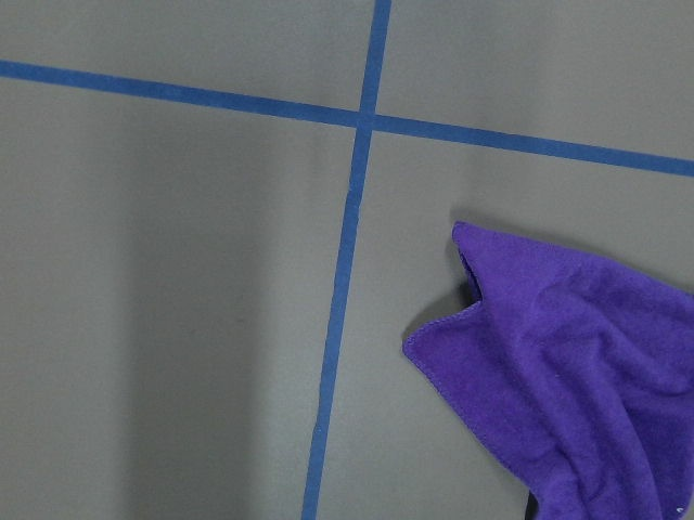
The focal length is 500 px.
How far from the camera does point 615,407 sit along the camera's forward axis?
321 millimetres

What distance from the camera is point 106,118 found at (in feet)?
1.02

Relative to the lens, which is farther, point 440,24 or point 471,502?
point 471,502

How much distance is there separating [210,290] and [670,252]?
30.2 centimetres

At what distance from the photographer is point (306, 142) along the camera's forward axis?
315mm

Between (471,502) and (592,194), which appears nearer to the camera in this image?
(592,194)

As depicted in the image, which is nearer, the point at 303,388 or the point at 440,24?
the point at 440,24

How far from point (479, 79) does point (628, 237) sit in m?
0.14

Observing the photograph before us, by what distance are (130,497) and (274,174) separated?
24.2cm

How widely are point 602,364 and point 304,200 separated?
221 millimetres

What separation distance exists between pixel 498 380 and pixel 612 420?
75mm

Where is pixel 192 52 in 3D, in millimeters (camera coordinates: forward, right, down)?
(307, -96, -126)

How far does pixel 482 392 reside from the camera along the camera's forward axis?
1.089 feet

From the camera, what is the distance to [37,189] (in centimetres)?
31.7

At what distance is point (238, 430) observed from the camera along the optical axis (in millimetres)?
337

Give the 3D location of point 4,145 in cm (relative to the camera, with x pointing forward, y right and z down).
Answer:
(31.4, -21.6, -7.1)

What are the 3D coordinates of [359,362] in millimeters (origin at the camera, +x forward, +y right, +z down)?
(333, 7, 69)

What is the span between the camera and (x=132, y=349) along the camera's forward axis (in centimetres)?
33.0

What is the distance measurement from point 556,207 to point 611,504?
20.5 cm

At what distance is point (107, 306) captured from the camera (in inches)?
12.86

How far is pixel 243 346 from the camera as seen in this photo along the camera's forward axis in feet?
1.08
